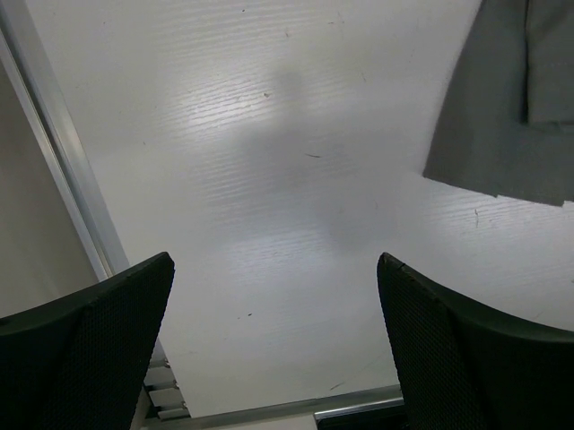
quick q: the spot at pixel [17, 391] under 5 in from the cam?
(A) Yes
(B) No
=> A
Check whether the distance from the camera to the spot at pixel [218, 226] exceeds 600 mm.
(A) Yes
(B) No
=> B
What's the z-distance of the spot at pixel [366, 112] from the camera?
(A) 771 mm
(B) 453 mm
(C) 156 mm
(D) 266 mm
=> D
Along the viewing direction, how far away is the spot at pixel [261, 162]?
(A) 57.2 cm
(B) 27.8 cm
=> B
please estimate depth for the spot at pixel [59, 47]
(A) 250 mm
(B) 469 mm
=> A
